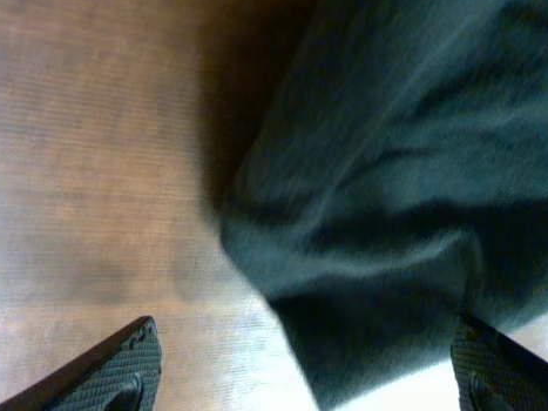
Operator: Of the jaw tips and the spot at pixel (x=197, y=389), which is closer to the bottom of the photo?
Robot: The spot at pixel (x=197, y=389)
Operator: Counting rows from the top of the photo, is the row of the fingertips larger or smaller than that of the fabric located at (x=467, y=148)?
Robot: Larger
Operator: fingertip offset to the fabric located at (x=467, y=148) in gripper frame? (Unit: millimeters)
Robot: Right by 43 mm; up by 40 mm; forward by 27 mm
